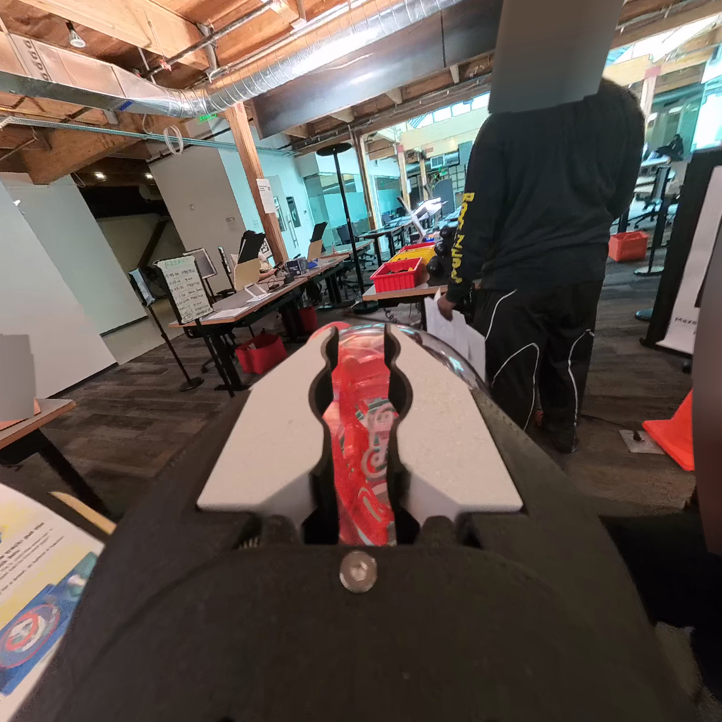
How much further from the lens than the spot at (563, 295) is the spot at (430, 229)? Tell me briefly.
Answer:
Around 2533 mm deeper.
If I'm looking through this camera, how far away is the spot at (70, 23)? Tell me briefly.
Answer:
Around 2839 mm.
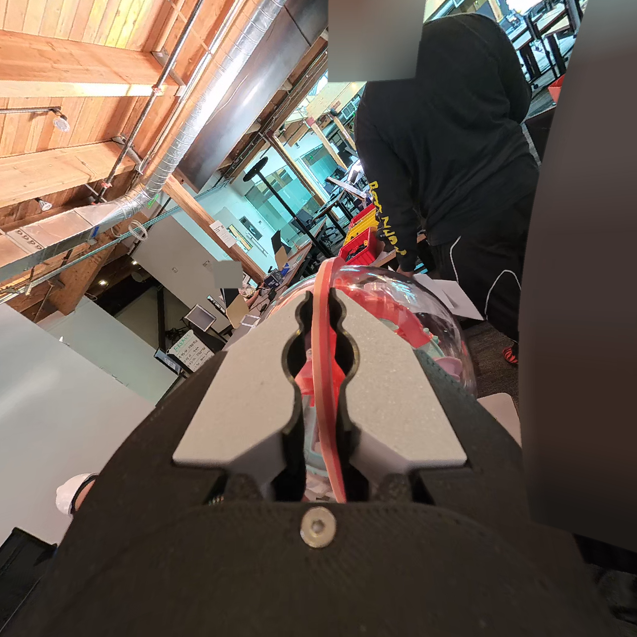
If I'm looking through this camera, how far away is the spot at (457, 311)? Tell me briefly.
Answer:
Around 980 mm.
